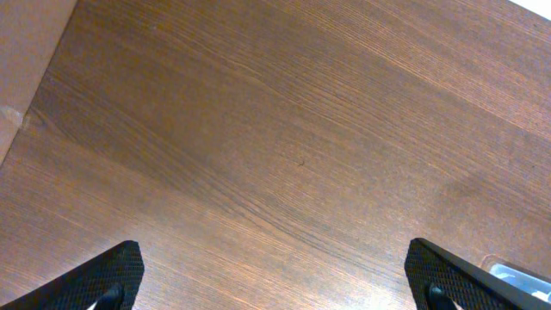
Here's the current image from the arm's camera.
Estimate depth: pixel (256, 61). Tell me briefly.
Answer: Measured from the camera, pixel (256, 61) is 36.9 centimeters away.
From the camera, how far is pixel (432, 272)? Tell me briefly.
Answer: The scene depth at pixel (432, 272) is 8.1 centimeters.
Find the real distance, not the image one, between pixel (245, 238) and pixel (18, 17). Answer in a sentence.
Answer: In the real scene, pixel (245, 238) and pixel (18, 17) are separated by 37.6 centimeters, point to point.
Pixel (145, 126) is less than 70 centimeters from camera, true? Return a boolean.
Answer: true
